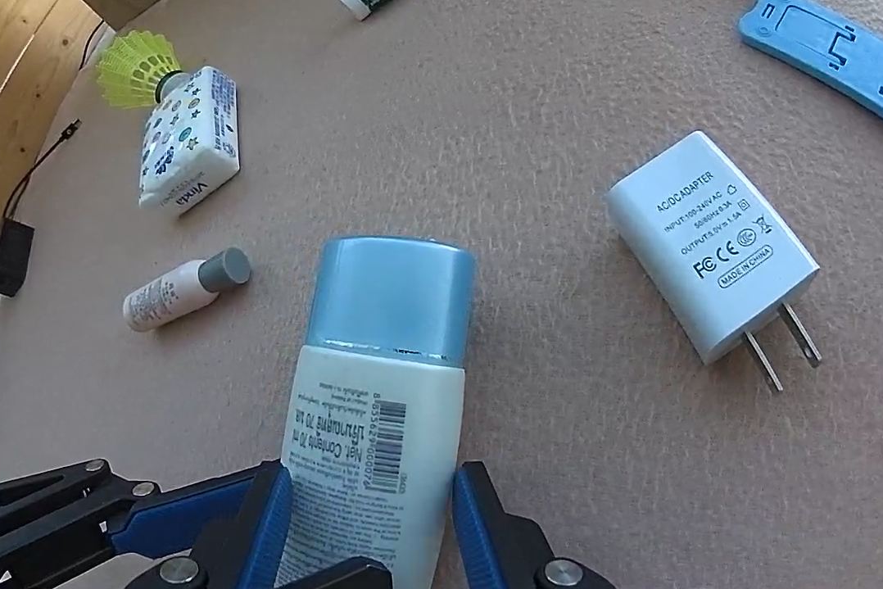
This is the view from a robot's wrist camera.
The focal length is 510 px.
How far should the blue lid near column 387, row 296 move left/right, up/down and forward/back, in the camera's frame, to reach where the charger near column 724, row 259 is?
right 7.3 cm, then up 0.7 cm, then back 2.6 cm
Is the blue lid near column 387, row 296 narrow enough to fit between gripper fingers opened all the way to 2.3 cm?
nope
